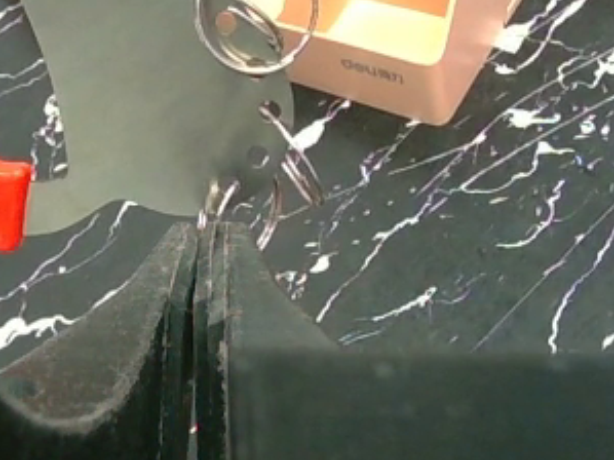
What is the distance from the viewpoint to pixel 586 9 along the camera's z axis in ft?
1.249

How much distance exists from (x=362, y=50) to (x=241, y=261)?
245mm

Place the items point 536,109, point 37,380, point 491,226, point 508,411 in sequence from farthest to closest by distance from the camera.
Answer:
point 536,109 > point 491,226 > point 37,380 > point 508,411

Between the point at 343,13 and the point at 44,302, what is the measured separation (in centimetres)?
20.6

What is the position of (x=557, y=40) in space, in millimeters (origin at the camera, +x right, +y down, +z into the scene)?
(115, -88, 375)

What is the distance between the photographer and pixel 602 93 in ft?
1.162

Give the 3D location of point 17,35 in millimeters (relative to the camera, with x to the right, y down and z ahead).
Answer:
(-178, -118, 474)

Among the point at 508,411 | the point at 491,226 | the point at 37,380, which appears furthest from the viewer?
the point at 491,226

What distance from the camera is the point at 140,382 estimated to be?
7.6 centimetres

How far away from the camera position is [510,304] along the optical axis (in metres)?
0.316

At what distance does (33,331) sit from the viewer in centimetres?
36.0

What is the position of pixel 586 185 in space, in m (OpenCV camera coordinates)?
(0.112, -0.018, 0.334)

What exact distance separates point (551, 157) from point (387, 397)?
1.074 feet

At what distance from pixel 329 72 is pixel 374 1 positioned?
0.063 metres

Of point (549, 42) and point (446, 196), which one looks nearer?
point (446, 196)

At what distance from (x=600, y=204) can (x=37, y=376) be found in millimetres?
291

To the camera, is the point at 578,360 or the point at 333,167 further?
the point at 333,167

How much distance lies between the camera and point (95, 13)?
0.142 meters

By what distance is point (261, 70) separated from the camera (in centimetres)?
14.7

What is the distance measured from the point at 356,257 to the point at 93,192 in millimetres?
194

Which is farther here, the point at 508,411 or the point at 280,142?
the point at 280,142

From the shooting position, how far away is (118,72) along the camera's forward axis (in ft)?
0.483

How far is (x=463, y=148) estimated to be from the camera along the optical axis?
35.7cm
